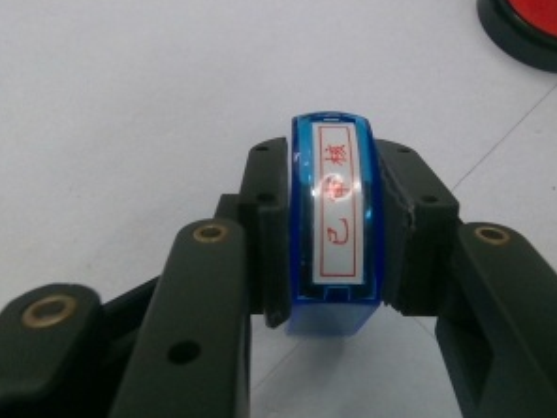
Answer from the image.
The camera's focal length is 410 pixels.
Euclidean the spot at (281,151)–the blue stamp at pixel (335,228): 0.026 m
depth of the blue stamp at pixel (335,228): 0.098 m
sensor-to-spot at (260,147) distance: 0.113 m
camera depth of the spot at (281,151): 0.109 m
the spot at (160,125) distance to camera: 0.167 m
